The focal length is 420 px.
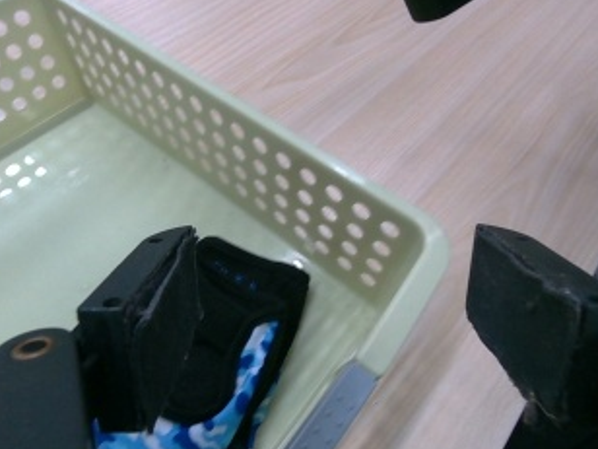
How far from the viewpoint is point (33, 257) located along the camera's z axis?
24.5 centimetres

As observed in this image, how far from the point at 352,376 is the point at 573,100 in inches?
12.63

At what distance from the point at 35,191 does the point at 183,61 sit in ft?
0.51

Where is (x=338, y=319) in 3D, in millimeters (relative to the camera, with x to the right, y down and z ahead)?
(22, 52, 229)

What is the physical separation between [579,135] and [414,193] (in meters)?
0.15

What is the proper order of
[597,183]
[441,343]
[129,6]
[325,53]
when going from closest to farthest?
[441,343]
[597,183]
[325,53]
[129,6]

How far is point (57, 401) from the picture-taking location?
0.177 feet

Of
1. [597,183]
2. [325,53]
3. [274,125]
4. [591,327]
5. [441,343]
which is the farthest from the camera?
[325,53]

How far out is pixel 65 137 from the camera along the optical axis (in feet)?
0.97

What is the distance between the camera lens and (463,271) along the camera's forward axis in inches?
9.77

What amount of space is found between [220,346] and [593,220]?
0.25m

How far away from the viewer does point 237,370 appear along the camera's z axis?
18.5 cm

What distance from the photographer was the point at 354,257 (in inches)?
8.48

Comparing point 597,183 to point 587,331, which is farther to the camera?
point 597,183

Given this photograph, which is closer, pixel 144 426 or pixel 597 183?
pixel 144 426

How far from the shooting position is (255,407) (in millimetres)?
184

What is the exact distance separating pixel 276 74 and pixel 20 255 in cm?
22.1

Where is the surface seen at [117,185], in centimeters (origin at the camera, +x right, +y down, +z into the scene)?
(-11.8, -2.5, 27.5)

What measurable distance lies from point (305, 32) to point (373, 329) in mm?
307

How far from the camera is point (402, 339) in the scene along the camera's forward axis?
14.2 cm

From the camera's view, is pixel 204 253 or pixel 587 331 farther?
pixel 204 253

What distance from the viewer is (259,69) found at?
13.48 inches

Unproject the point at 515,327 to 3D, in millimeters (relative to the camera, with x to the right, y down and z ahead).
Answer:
(42, 20, 81)
